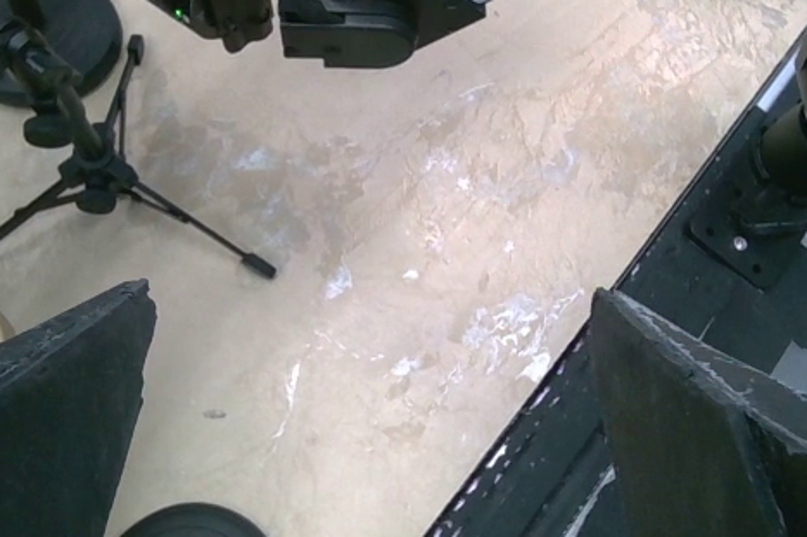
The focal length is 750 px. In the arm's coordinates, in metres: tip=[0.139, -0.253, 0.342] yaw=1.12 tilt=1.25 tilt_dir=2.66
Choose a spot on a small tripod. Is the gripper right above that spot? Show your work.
Small tripod: pixel (92, 175)
Where the gripper would land: (337, 436)
Error right in the picture ~ -0.145 m
Error up in the picture ~ 0.131 m
Picture right, in the arm's axes = (cos(yaw), sin(yaw)) = (cos(1.12), sin(1.12)) = (0.436, 0.900)
Picture up, in the arm's axes = (-sin(yaw), cos(yaw)) = (-0.900, 0.436)
Move = error right * picture right + error up * picture up = -0.145 * (0.436, 0.900) + 0.131 * (-0.900, 0.436) = (-0.181, -0.073) m
Goal = tip + move = (0.139, -0.253) + (-0.181, -0.073) = (-0.042, -0.326) m
Distance to move = sqrt((-0.181)**2 + (-0.073)**2) = 0.195 m
Lined up (within 0.02 m)? 0.195 >= 0.02, so no
